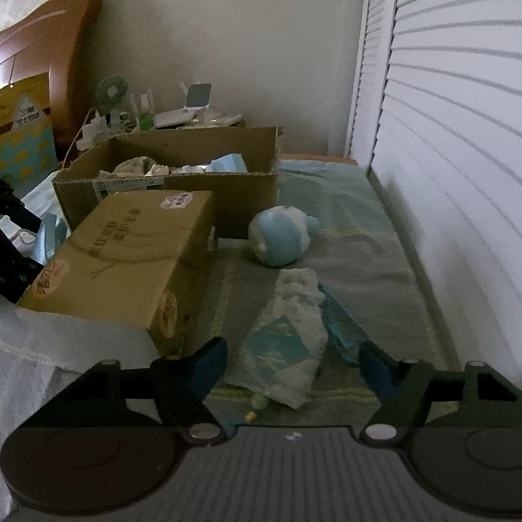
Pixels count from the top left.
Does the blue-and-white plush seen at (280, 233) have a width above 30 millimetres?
Yes
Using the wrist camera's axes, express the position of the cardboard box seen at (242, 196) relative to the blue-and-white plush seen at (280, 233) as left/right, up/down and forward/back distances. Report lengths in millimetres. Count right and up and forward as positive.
-32, 33, 19
